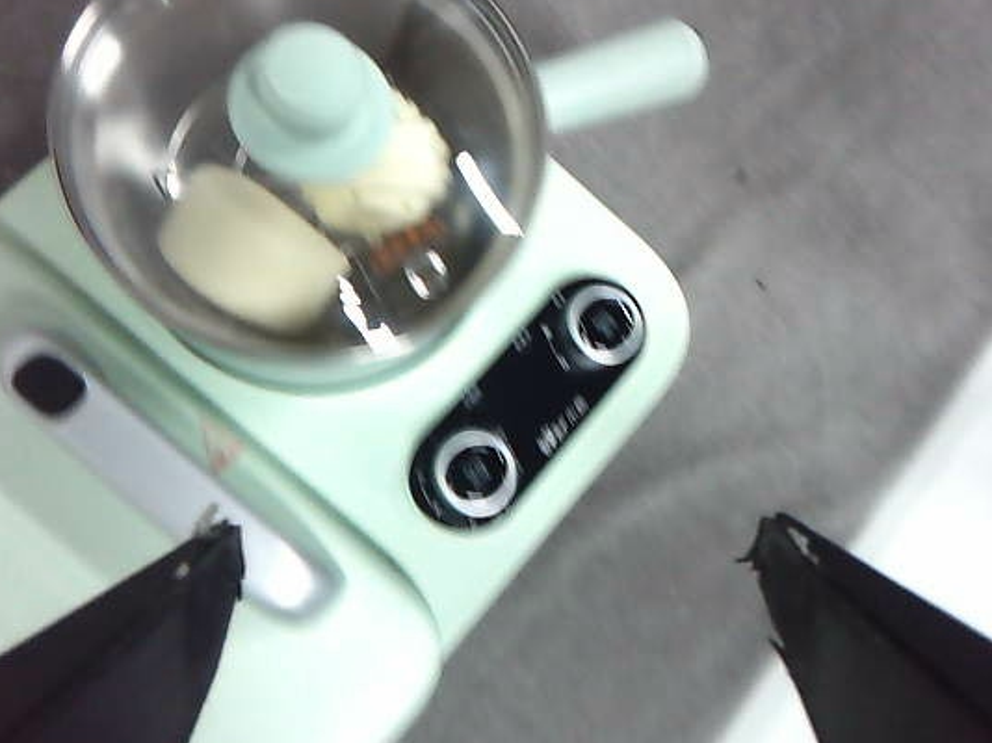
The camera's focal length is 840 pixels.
In this camera frame, is the steamer at (294, 140) above or below where the gripper is pointing, i.e. should it move up or down?
up
How far does the TCP still need to travel forward to reach the level of the steamer at (294, 140)?
~14.8 cm
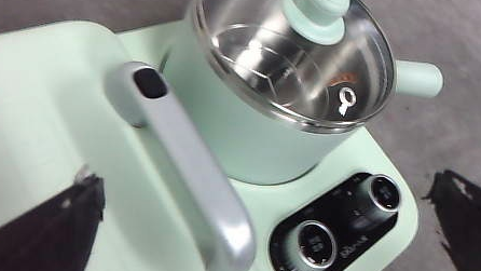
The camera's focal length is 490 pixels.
How far does the TCP still need to travel forward to reach the level of the griddle handle at (181, 168)?
~12.9 cm
